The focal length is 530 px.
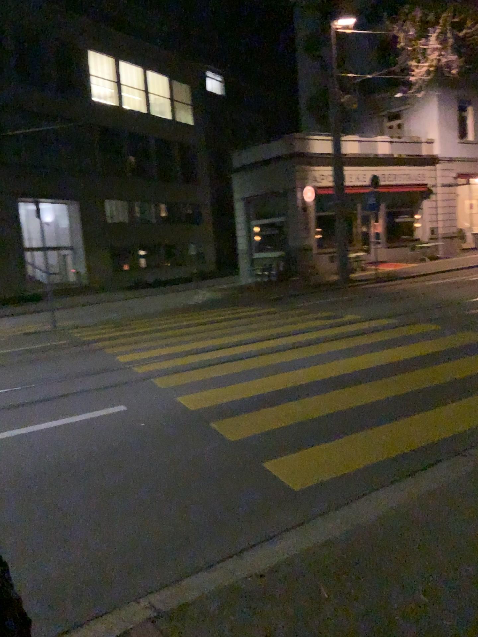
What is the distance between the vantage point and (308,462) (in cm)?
416

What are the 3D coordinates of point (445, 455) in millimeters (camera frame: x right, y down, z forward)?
(1614, 1119, 4141)

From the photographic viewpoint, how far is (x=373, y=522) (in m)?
3.19

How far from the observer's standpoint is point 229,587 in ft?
8.64

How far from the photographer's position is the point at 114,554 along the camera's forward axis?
3125mm

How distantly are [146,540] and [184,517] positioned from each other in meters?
0.31

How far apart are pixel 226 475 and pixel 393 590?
1.77 m

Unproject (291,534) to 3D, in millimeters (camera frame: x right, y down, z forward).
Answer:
(317, 1330, 3170)

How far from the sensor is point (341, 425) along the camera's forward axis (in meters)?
4.84

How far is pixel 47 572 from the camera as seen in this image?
3.00 meters

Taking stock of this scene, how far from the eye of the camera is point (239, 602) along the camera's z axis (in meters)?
2.51

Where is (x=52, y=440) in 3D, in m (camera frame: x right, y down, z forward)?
(-1.71, 1.19, 4.90)

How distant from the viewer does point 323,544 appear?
298cm

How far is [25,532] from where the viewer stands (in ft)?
11.2
